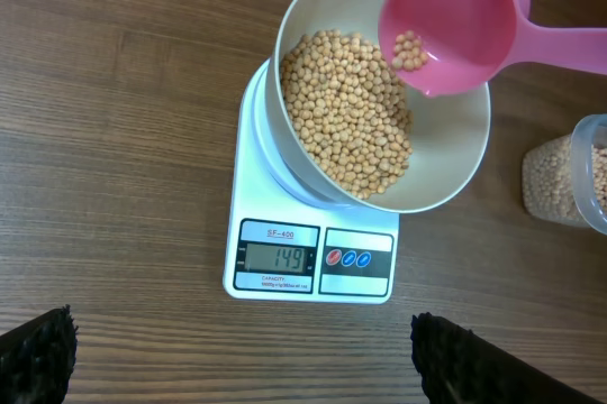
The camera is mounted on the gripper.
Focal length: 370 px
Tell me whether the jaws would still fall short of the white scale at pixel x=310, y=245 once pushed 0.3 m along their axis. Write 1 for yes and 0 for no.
0
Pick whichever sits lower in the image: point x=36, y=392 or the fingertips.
Point x=36, y=392
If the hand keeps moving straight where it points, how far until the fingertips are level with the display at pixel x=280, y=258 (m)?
0.169 m
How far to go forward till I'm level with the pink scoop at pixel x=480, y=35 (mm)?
144 mm
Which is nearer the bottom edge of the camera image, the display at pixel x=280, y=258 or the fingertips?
The fingertips
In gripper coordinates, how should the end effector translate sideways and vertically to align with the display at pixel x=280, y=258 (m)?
Right by 0.021 m, down by 0.094 m
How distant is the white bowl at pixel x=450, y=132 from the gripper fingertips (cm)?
25.6 cm
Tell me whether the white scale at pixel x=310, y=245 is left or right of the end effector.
Right
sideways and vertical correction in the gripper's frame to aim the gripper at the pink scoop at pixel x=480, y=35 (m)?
Right by 0.122 m, up by 0.068 m
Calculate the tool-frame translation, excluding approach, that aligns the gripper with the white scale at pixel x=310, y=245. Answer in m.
Right by 0.046 m, down by 0.089 m
